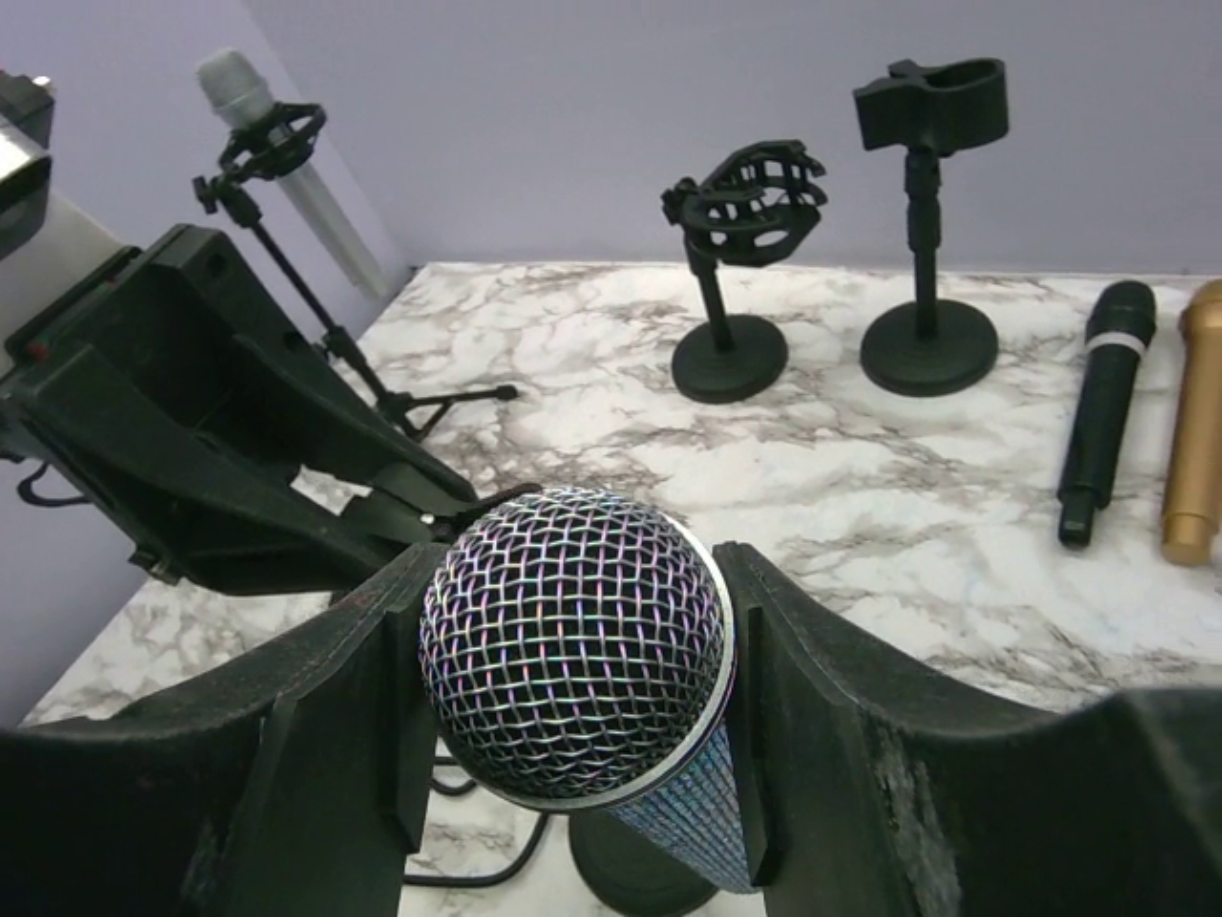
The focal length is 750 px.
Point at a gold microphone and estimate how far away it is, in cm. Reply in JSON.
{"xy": [1194, 476], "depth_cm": 46.6}
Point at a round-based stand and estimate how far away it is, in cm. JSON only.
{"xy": [948, 362], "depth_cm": 60.9}
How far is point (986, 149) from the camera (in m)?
0.616
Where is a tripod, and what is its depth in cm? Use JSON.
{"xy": [264, 151], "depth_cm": 59.6}
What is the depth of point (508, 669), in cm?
10.2
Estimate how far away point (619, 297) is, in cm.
84.3
